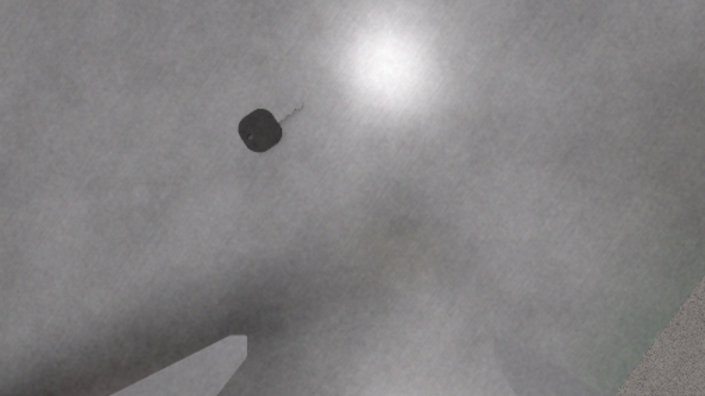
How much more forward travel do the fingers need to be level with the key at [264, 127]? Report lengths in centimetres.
That'd be 7.7 cm.

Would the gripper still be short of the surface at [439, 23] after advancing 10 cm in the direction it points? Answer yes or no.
no

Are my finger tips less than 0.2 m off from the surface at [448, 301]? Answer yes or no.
yes

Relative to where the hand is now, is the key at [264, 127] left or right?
Left for the key at [264, 127].

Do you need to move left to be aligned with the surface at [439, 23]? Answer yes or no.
no

